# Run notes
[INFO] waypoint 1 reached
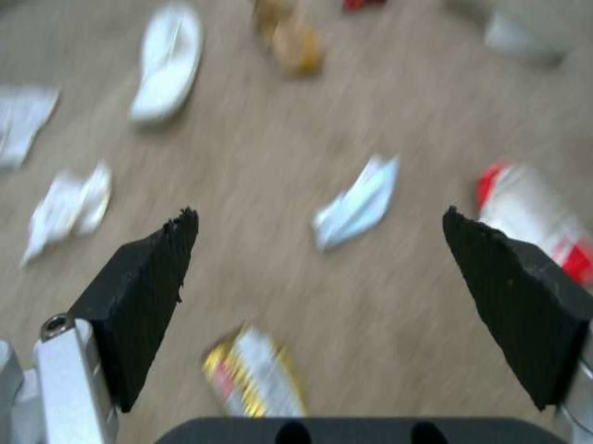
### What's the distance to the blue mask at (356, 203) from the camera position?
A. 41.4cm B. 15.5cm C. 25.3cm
A.

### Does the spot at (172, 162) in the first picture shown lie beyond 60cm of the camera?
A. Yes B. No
B.

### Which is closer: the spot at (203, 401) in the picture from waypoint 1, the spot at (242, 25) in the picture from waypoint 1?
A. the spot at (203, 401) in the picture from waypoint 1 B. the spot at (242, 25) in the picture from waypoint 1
A.

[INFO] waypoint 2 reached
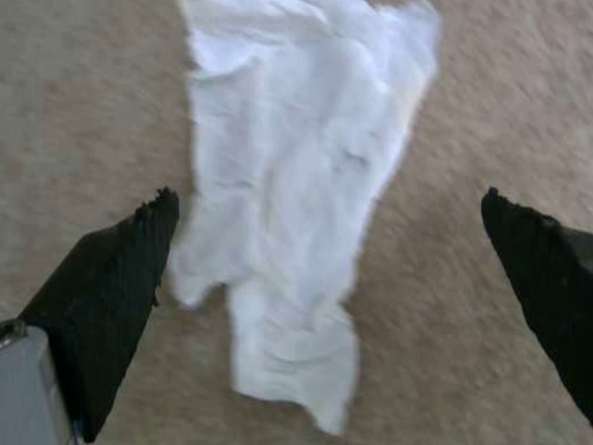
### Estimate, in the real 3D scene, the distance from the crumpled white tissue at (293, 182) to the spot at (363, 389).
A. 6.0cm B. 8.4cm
A.

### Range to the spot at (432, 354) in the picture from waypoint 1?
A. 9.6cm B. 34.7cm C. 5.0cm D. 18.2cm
B.

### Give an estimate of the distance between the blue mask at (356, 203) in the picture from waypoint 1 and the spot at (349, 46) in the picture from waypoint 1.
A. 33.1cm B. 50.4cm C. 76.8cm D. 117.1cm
A.

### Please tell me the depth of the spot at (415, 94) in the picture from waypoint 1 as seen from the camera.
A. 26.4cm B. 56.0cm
B.

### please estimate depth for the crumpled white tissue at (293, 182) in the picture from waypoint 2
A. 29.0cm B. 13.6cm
B.

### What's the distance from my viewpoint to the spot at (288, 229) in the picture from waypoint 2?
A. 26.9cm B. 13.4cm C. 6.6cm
B.

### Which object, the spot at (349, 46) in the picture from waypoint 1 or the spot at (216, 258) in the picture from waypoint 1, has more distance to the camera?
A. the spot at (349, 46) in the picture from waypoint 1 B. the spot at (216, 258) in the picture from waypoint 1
A.

